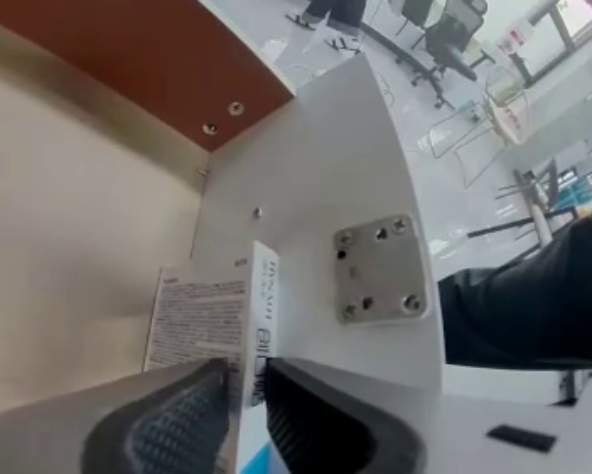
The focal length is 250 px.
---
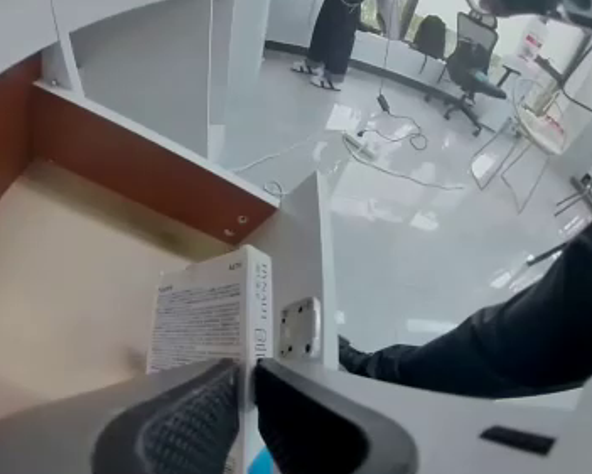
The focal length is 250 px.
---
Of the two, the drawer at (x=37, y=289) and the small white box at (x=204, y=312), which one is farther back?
the drawer
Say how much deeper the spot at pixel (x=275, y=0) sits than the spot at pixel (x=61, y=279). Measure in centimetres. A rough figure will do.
162 cm
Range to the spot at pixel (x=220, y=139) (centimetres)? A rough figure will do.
107 cm
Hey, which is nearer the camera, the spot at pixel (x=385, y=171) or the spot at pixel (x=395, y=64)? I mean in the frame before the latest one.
the spot at pixel (x=385, y=171)
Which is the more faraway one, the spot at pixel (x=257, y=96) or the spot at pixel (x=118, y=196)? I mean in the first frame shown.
the spot at pixel (x=257, y=96)
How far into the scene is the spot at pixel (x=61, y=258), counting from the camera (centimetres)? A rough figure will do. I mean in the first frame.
11 cm
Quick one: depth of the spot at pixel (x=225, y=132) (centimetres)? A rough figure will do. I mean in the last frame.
115 cm
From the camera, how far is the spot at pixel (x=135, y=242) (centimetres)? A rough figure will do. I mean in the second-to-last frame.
15 cm
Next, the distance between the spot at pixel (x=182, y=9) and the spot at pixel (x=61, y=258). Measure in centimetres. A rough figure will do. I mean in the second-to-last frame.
16 cm
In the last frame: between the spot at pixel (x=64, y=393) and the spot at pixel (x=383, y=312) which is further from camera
the spot at pixel (x=383, y=312)
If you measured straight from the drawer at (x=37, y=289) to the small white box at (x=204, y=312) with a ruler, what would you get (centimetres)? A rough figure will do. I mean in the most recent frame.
19 cm
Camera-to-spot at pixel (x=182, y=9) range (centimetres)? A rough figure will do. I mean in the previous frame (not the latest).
10 cm
